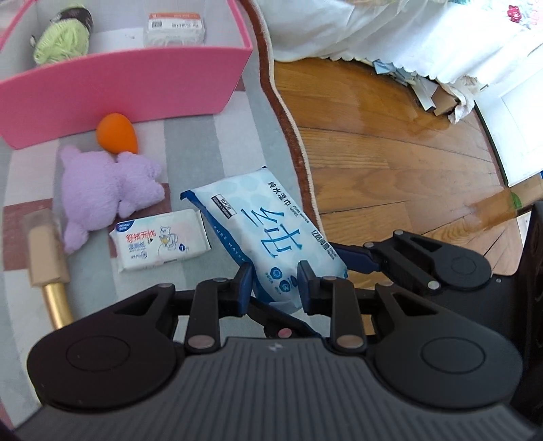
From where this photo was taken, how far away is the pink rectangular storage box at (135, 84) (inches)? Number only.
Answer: 7.2
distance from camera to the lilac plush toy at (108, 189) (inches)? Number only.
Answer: 7.0
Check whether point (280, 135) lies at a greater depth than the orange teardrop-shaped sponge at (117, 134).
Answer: yes
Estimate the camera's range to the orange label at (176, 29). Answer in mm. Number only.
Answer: 254
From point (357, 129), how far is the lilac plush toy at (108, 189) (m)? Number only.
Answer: 0.381
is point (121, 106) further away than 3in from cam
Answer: yes
